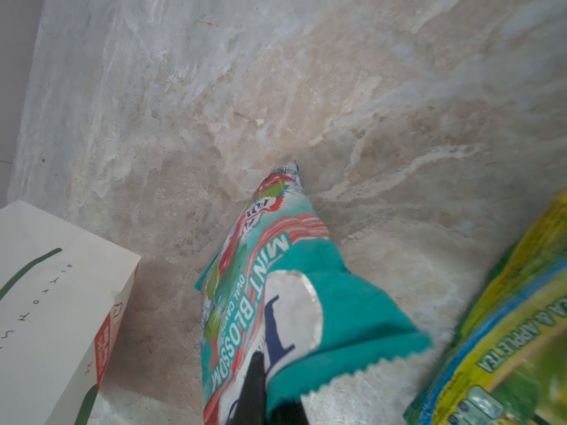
Query: I'd like the distance from the camera to the point at (268, 129). In millimetres, please. No need to be exact. Return JSON.
Result: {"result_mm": 203}
Query: Guess how far the marbled stone floor at pixel (308, 110) is from the lens. In millimetres, please. No need to be exact. Return JSON.
Result: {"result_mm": 189}
Query: What's the spatial distance between the marbled stone floor at pixel (308, 110) and the point at (268, 129), in millimetres? No need to be exact. Return JSON.
Result: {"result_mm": 36}
Query: is the point at (236, 55) closer than 100 mm to the camera
Return JSON.
Result: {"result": false}
Query: How far is the point at (297, 392) from me, looking through this camera, in millimetres? No need to be exact. Return JSON.
Result: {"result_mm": 60}
Query: Depth to the point at (295, 275), please. In millimetres, please. No need to be exact. Return JSON.
Result: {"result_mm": 82}
Query: Which is farther out, the point at (95, 344) or the point at (11, 384)? Return JSON.
Result: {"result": "point at (95, 344)"}
